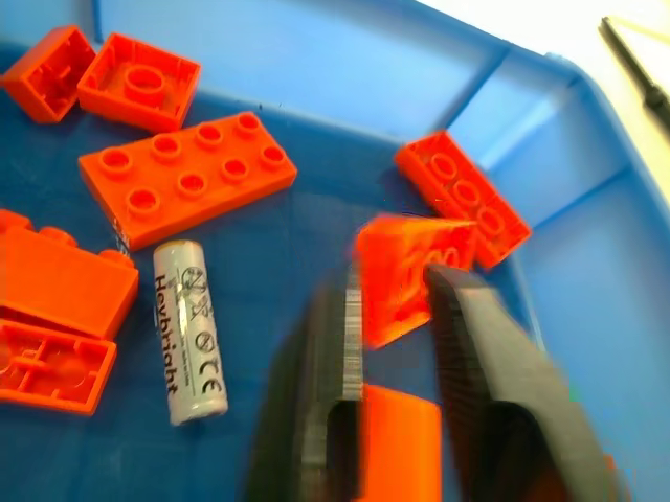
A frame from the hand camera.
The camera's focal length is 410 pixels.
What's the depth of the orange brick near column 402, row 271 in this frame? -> Around 11.5 centimeters.
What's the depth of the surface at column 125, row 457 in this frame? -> Around 9.6 centimeters.
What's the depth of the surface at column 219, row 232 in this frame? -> Around 13.6 centimeters.
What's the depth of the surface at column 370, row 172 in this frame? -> Around 18.0 centimeters.
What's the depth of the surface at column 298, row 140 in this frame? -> Around 17.4 centimeters.
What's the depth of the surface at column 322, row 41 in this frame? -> Around 15.7 centimeters.
